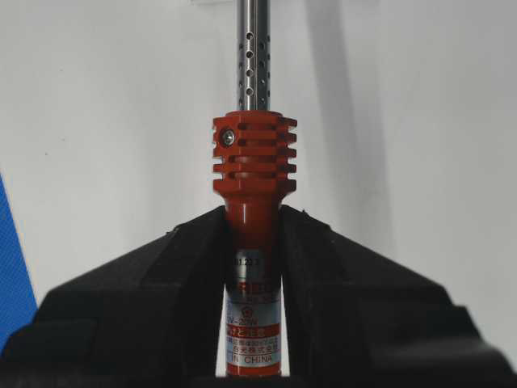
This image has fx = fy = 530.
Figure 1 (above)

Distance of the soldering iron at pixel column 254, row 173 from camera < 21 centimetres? Yes
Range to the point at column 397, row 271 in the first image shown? 9 centimetres or so.
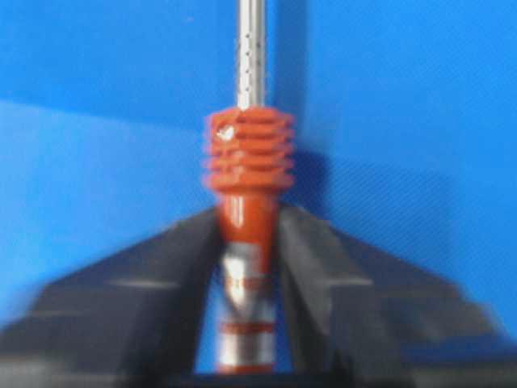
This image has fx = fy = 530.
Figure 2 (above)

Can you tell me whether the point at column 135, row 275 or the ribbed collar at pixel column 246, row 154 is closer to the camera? It's the point at column 135, row 275.
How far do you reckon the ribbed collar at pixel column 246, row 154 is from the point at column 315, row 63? Looks like 3 centimetres.
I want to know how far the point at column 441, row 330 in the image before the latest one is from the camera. It's 7 centimetres away.
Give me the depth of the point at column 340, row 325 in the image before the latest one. About 7 centimetres from the camera.
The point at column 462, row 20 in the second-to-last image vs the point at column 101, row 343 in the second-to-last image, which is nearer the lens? It looks like the point at column 101, row 343 in the second-to-last image is nearer.
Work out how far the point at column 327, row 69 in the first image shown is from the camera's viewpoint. Depth: 20 centimetres.
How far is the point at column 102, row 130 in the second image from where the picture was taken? 15 centimetres.
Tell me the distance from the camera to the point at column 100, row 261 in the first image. It's about 22 centimetres away.
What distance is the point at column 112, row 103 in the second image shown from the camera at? It's roughly 15 centimetres from the lens.
